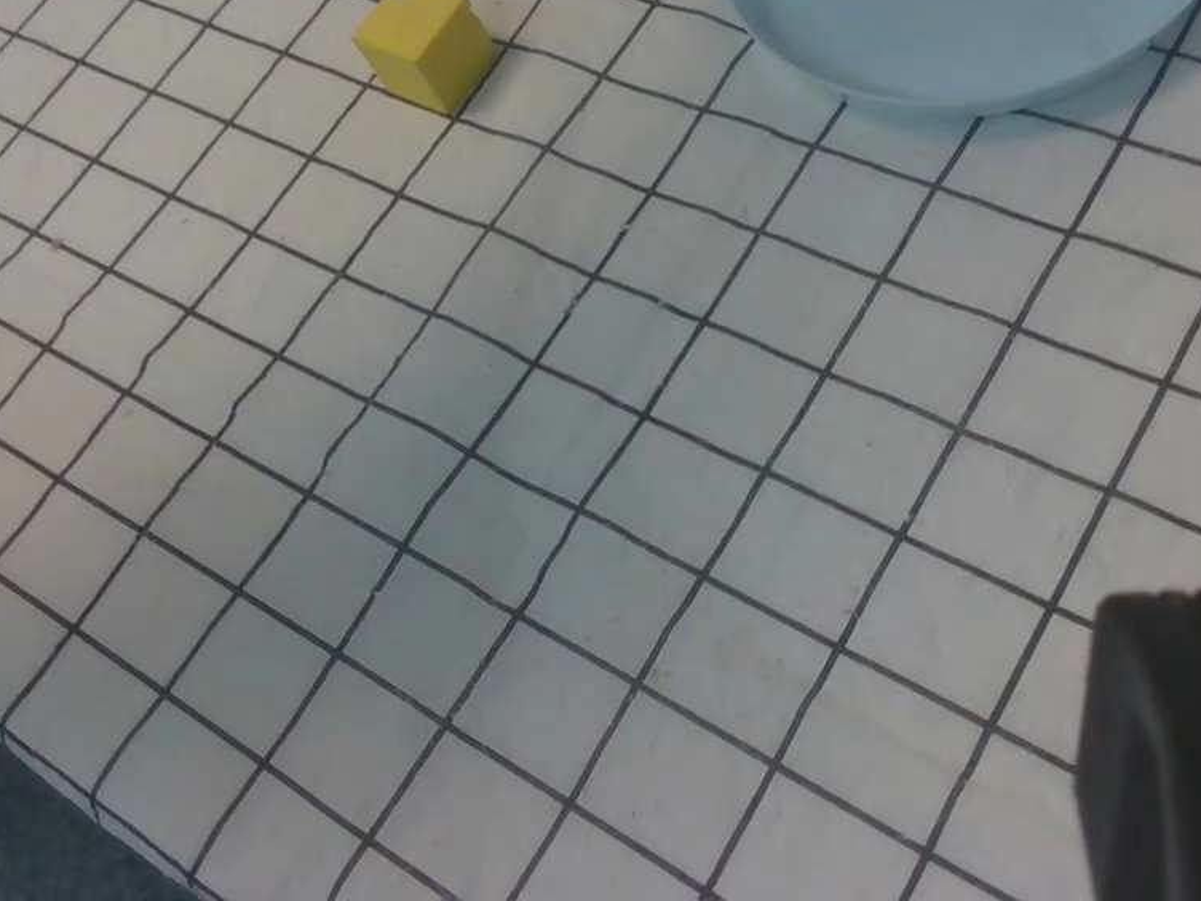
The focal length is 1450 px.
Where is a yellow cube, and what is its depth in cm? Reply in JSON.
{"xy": [422, 40], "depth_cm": 55.8}
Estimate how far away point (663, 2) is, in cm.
58.0
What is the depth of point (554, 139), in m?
0.560
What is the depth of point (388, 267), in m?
0.551
